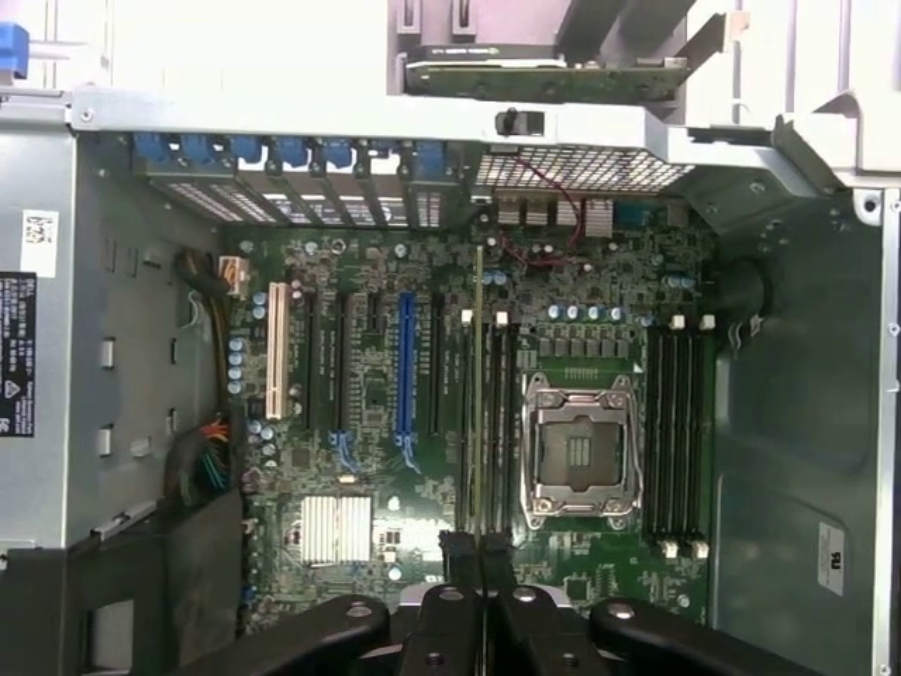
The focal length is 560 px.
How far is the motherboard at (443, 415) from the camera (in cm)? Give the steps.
Real span: about 30.5 cm
Endpoints: (249, 420), (712, 409)
Span in the image = sqrt((712 - 249)^2 + (420 - 409)^2) = 463 px
Depth = focal length * real span / span in the image = 560 * 30.5 / 463 = 36.9 cm
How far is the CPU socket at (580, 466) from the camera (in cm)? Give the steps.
Real span: about 8.2 cm
Endpoints: (579, 391), (581, 516)
Span in the image = sqrt((581 - 579)^2 + (516 - 391)^2) = 125 px
Depth = focal length * real span / span in the image = 560 * 8.2 / 125 = 36.7 cm
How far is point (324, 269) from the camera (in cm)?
36.2
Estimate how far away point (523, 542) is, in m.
0.364
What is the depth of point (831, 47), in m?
0.397
